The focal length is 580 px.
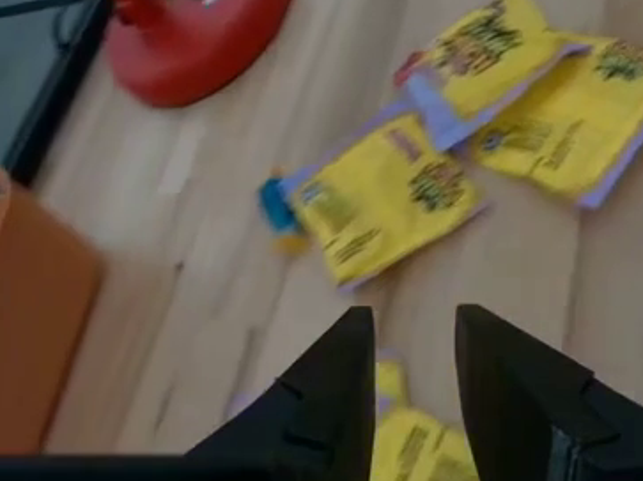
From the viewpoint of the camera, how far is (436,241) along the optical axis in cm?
25.9

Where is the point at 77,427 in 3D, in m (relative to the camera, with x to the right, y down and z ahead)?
(-0.132, 0.101, 0.318)

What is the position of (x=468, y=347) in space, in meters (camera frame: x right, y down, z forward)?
(0.024, 0.017, 0.091)

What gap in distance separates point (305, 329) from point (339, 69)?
157 mm

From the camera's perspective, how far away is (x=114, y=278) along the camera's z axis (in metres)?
0.35

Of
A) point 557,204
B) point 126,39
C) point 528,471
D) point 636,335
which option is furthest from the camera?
point 126,39

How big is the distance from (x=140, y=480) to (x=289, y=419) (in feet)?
0.10

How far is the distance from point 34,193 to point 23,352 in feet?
0.55

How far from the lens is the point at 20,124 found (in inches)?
17.80

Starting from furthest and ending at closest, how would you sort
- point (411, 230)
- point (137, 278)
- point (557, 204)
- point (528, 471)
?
point (137, 278), point (411, 230), point (557, 204), point (528, 471)

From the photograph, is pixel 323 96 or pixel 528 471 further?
pixel 323 96

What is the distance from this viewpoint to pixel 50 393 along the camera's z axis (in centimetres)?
32.6

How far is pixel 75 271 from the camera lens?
1.105 ft

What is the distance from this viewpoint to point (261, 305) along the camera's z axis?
293mm

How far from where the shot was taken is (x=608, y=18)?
0.863 feet

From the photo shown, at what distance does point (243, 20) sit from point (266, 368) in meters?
0.22

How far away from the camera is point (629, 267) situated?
0.704ft

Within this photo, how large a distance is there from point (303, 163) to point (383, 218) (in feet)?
0.24

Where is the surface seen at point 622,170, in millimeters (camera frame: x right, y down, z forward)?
(120, -28, 220)

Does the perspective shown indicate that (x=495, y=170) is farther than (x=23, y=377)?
No

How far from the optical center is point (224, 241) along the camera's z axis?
0.32m

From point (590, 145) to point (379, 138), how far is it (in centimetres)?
9.8

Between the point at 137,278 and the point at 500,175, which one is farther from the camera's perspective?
the point at 137,278
